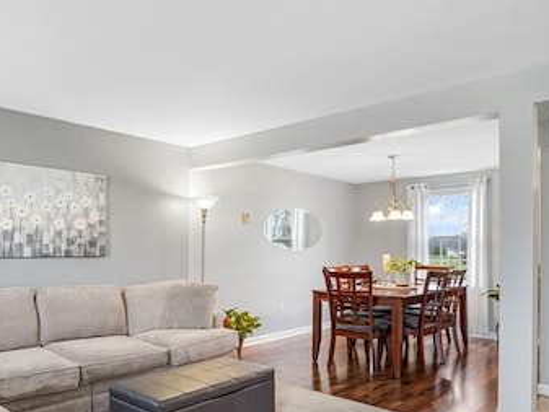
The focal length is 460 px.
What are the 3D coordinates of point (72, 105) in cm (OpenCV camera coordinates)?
(-160, -79, 359)

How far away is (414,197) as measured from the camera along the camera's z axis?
7359mm

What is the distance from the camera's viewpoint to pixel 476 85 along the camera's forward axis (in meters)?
3.28

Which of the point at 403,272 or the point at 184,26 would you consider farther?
the point at 403,272

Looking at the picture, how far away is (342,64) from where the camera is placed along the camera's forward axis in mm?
2956

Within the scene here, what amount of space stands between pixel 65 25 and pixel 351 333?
369cm

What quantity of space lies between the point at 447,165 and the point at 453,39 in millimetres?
3998

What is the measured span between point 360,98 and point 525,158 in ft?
3.87

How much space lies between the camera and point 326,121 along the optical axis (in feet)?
13.2

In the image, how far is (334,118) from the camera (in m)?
3.97

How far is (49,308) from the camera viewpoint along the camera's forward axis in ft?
11.3

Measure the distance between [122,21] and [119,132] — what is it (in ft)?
7.33

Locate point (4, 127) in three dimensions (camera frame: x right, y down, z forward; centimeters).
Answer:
(-219, -63, 362)

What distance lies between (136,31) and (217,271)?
341cm

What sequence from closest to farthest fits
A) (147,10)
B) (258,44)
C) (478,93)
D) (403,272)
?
(147,10)
(258,44)
(478,93)
(403,272)

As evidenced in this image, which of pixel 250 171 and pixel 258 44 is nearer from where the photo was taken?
pixel 258 44

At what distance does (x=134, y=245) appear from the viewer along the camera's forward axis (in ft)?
14.7

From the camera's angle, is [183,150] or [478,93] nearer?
[478,93]

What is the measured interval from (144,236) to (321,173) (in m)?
3.22

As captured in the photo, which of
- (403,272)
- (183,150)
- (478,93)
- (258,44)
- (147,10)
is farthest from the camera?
(403,272)

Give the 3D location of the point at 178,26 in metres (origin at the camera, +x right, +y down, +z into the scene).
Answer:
(-0.50, -0.90, 2.41)

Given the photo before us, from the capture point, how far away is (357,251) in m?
7.88

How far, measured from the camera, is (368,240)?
7.78 meters
